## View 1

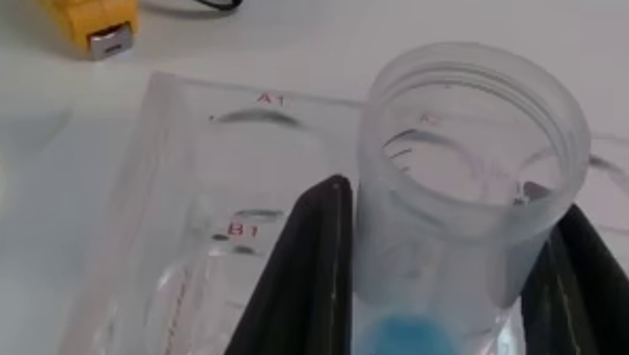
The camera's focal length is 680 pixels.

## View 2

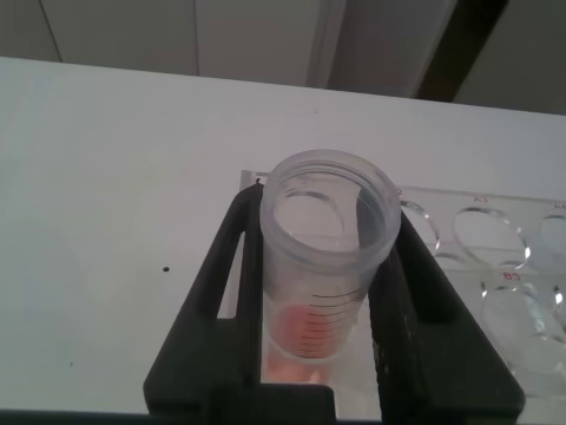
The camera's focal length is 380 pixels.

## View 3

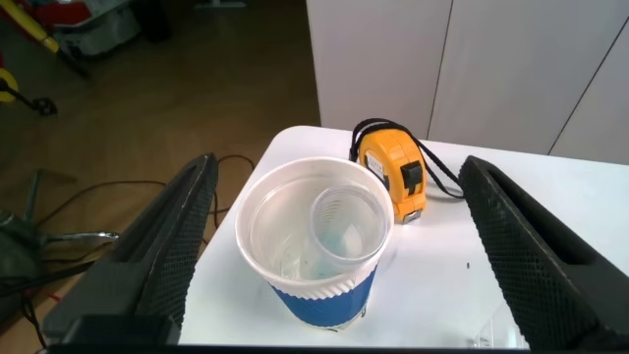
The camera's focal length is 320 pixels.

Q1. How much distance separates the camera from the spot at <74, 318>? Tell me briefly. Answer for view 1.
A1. The spot at <74, 318> is at a depth of 198 millimetres.

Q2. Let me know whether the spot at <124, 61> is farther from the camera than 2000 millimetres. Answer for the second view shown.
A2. No

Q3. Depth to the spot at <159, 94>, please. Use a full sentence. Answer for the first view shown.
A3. From the lens, the spot at <159, 94> is about 158 millimetres away.

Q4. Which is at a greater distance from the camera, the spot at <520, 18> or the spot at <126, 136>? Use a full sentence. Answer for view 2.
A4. Out of the spot at <520, 18> and the spot at <126, 136>, the one further from the camera is the spot at <520, 18>.

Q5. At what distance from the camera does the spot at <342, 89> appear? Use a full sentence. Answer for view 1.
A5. In camera coordinates, the spot at <342, 89> has a depth of 262 millimetres.

